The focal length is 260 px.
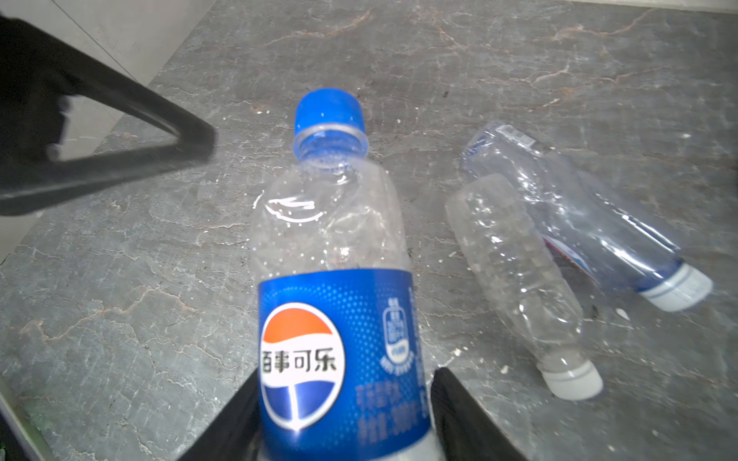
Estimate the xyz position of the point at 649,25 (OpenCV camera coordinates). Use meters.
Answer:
(0.328, -0.212, 0.287)

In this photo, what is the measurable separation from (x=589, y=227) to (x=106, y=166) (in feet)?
0.923

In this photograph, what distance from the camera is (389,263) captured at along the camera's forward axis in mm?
73

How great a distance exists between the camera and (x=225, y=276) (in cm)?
29.7

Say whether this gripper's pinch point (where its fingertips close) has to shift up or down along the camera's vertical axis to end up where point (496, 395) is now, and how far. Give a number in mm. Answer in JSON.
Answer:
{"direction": "down", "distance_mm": 73}

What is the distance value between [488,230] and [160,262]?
369 millimetres

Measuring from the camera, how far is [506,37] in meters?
0.324

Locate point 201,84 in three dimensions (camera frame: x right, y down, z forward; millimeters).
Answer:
(-252, -229, 431)

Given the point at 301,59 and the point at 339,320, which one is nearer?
the point at 339,320

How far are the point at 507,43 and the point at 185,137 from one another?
1.259 ft

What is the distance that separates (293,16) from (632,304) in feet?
1.843

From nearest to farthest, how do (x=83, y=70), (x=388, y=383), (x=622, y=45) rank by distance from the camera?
1. (x=388, y=383)
2. (x=83, y=70)
3. (x=622, y=45)

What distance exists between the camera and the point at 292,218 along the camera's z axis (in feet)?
0.257

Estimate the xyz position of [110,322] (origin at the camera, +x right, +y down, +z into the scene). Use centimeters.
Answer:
(-29.0, 10.3, 31.0)

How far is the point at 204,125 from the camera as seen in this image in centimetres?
11.1

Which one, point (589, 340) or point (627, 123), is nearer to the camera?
point (589, 340)

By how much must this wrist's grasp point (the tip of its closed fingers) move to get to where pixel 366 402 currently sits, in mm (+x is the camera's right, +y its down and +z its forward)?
(4, -13, -34)

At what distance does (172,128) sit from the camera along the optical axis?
106mm

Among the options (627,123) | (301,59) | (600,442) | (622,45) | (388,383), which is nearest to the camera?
(388,383)

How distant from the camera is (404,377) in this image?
67 mm

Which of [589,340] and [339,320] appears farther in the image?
[589,340]

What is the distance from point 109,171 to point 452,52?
1.243 ft

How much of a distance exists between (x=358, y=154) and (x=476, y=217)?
14.2cm

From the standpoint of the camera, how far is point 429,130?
0.994 ft

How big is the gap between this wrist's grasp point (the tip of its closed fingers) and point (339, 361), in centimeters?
3.9

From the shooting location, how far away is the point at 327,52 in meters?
0.389

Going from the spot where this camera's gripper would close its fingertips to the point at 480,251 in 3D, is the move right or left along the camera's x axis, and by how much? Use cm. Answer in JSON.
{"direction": "right", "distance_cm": 9.9}
